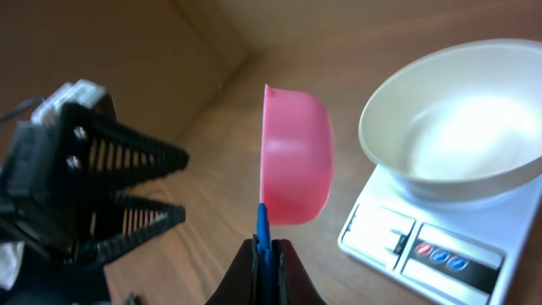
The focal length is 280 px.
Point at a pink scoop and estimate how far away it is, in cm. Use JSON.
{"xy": [296, 166], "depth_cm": 10.7}
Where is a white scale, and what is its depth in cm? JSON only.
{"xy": [445, 246], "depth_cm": 25.4}
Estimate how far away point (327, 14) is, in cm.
66.2
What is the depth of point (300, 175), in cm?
10.8
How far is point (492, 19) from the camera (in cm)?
41.9
